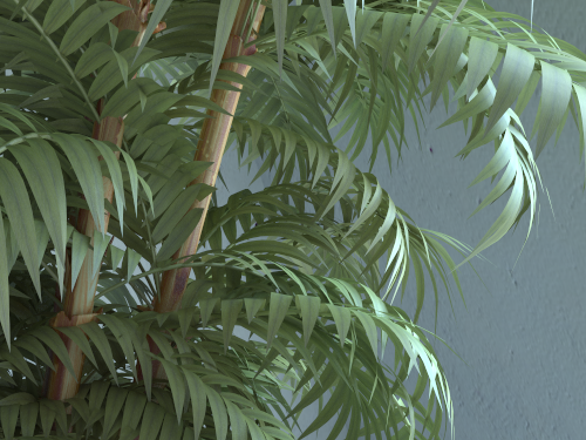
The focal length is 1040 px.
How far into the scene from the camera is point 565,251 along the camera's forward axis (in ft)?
5.89

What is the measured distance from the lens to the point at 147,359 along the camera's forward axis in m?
0.83

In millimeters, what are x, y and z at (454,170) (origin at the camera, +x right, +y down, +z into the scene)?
(292, -89, 1899)

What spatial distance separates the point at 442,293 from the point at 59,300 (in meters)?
1.30

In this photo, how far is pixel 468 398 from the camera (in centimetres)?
220

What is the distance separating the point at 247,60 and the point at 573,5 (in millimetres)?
816

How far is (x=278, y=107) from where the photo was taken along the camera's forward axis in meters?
1.17

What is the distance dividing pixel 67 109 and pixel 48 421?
0.25 m

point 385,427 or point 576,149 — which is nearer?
point 385,427

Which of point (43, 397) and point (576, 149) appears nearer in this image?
point (43, 397)

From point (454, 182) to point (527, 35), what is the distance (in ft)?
2.89

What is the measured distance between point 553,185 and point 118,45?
1115mm

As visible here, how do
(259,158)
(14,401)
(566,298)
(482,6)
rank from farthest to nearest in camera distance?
(259,158), (566,298), (482,6), (14,401)

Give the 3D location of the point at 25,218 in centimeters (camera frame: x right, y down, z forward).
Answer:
(-16, 0, 62)

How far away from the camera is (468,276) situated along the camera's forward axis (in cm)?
201

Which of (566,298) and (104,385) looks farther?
(566,298)

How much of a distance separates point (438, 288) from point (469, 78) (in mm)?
1516

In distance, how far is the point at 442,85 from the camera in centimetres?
63

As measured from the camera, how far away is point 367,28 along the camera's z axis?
0.68 m

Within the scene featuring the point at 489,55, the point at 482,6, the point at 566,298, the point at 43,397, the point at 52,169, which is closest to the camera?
the point at 489,55

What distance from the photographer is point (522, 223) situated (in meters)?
1.84

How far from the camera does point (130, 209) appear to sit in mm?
886

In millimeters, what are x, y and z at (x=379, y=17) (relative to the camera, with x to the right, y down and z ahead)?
(57, -135, 698)
